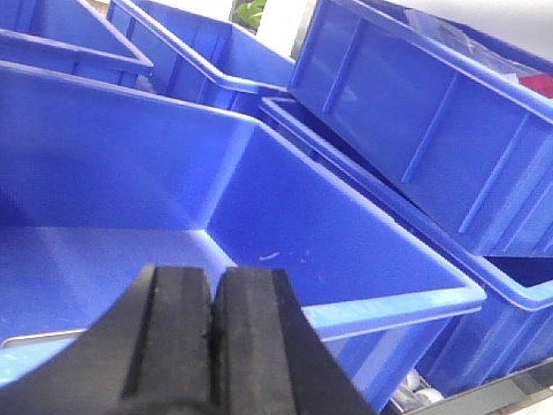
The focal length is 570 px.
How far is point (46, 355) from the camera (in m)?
0.222
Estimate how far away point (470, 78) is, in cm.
60.4
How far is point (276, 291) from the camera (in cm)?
10.7
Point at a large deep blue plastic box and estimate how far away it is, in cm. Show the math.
Position in the image: (481, 151)
Edges: (403, 192), (481, 64)
Size in the image = sqrt((481 - 403)^2 + (192 - 64)^2) = 150 px
Real size: about 16.7 cm
Depth = focal length * real size / size in the image = 570 * 16.7 / 150 = 63.5 cm
